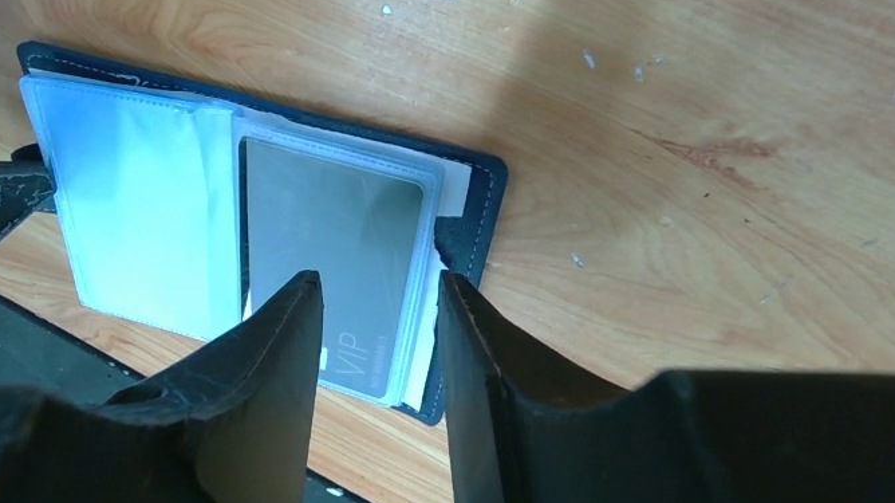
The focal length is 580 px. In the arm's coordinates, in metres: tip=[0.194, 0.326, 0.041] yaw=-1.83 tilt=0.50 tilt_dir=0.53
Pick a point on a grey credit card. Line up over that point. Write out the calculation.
Grey credit card: at (331, 224)
Spot straight below the gripper: (385, 243)
Error right in the image ≈ -0.017 m
Error up in the image ≈ 0.004 m
Image right, in the arm's axes = (cos(yaw), sin(yaw)) = (cos(-1.83), sin(-1.83)) = (-0.256, -0.967)
Image up, in the arm's axes = (-sin(yaw), cos(yaw)) = (0.967, -0.256)
Move = error right · image right + error up · image up = -0.017 · (-0.256, -0.967) + 0.004 · (0.967, -0.256) = (0.008, 0.015) m
Target = tip + move = (0.194, 0.326) + (0.008, 0.015) = (0.202, 0.341) m
Distance to move = √(0.008² + 0.015²) = 0.017 m
Lined up already (within 0.02 m)? 0.017 < 0.02, so yes
